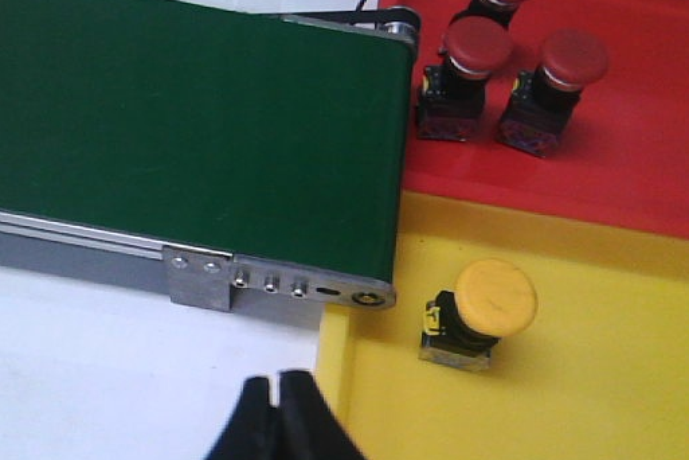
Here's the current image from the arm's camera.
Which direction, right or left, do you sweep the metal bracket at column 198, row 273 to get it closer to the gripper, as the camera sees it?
right

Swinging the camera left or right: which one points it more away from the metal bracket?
right

